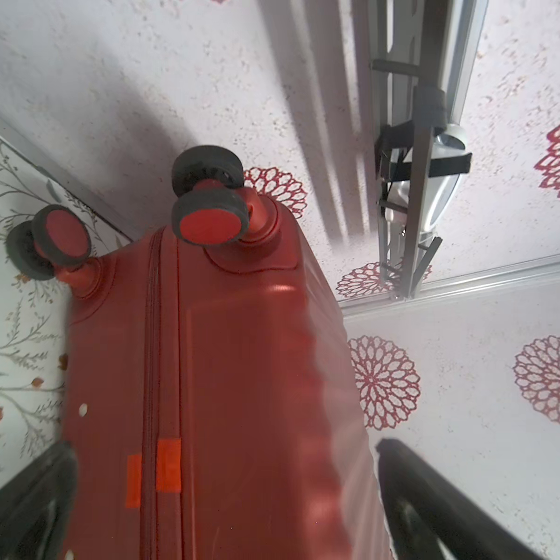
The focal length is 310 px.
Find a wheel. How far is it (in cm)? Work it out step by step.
Position in the image: (206, 162)
Opposite edges: (171, 174), (241, 163)
Size in pixels = √((241 − 171)² + (174 − 163)²) = 71 px
Actual size ≈ 5.0 cm
Depth = focal length × actual size / size in pixels = 310 × 5.0 / 71 = 21.8 cm
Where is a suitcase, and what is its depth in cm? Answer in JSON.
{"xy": [212, 423], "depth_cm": 20.8}
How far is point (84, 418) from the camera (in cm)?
26.2
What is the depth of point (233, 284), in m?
0.23
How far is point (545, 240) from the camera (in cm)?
58.6
